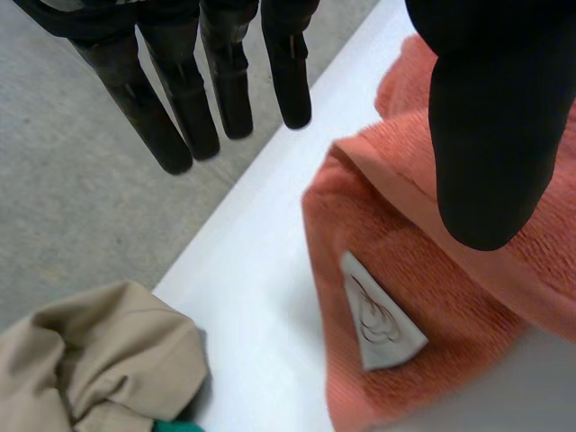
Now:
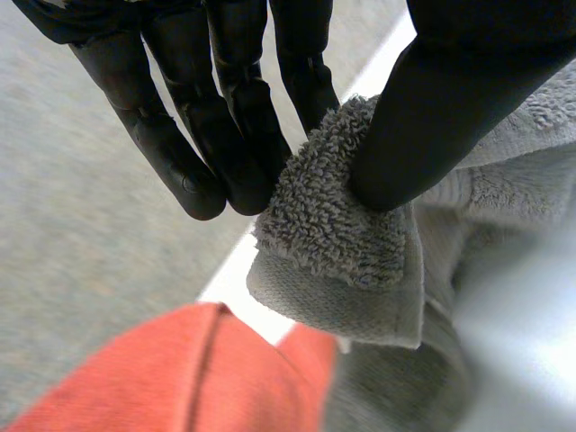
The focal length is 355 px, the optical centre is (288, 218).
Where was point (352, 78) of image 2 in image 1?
[313, 76]
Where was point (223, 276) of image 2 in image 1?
[176, 267]
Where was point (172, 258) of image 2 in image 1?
[125, 248]
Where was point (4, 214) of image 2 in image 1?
out of view
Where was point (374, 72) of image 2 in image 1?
[333, 69]
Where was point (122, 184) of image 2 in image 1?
[74, 171]
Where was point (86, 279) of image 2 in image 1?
[33, 266]
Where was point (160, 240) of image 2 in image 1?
[112, 230]
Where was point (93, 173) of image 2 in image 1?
[43, 159]
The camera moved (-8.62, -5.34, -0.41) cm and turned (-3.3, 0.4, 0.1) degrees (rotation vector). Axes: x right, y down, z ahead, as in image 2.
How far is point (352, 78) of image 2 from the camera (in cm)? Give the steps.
Same point in image 1: (313, 76)
Lens distortion: small
Corrected for the turn = (313, 76) rotated by (3.3, -0.4, -0.1) degrees = (311, 52)
Shift in x = 311 - 352 = -41 px
Pixels from centre = 311 - 288 = 23 px
Depth = (focal length * move right - pixels from centre * move ahead) / shift = (355 * (-8.62) - 23 * (-0.41)) / (-41) = (-3060.1 - (-9.43)) / (-41) = -3050.67 / (-41) = 74.4 cm
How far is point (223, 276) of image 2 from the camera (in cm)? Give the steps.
Same point in image 1: (176, 267)
Lens distortion: small
Corrected for the turn = (176, 267) rotated by (3.3, -0.4, -0.1) degrees = (174, 247)
Shift in x = 174 - 223 = -49 px
Pixels from centre = 174 - 288 = -114 px
Depth = (focal length * move right - pixels from centre * move ahead) / shift = (355 * (-8.62) - (-114) * (-0.41)) / (-49) = (-3060.1 - 46.74) / (-49) = -3106.84 / (-49) = 63.4 cm
